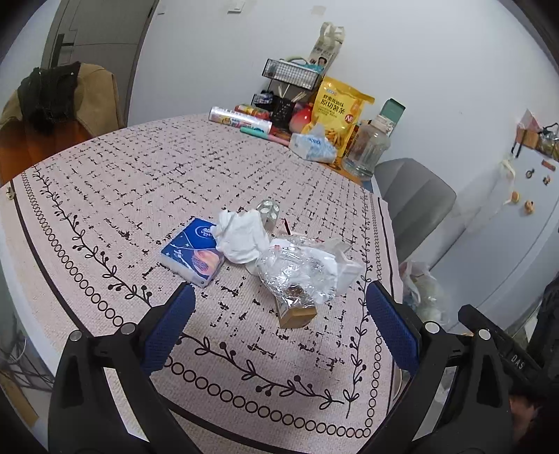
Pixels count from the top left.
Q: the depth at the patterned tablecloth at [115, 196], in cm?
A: 23.2 centimetres.
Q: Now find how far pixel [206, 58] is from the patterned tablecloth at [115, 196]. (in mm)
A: 1257 millimetres.
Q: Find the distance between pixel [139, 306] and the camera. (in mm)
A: 151 millimetres.
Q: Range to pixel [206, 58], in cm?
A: 98.1 centimetres.
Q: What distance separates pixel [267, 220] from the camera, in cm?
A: 28.1 centimetres.
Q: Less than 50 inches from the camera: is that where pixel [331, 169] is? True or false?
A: True.
